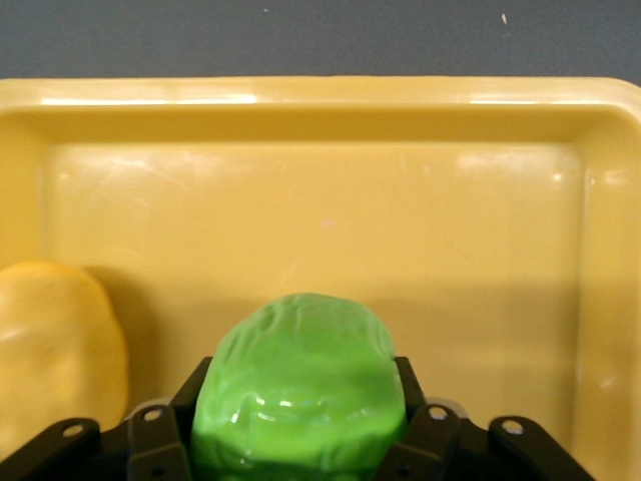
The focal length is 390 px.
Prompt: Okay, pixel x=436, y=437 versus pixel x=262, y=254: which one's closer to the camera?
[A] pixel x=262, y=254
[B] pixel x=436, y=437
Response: [B] pixel x=436, y=437

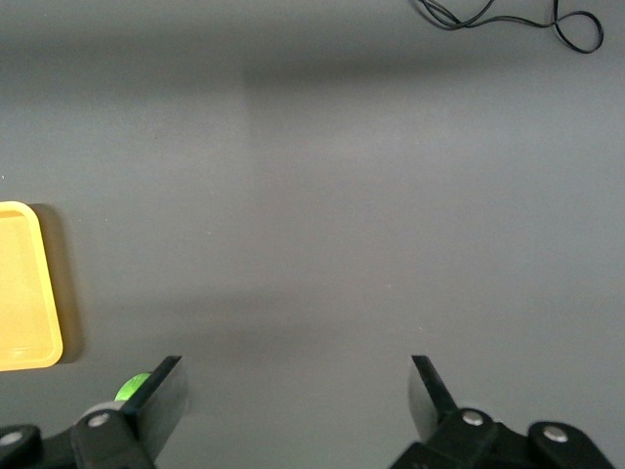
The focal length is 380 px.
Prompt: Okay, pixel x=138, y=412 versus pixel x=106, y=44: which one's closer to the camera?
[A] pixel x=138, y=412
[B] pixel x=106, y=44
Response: [A] pixel x=138, y=412

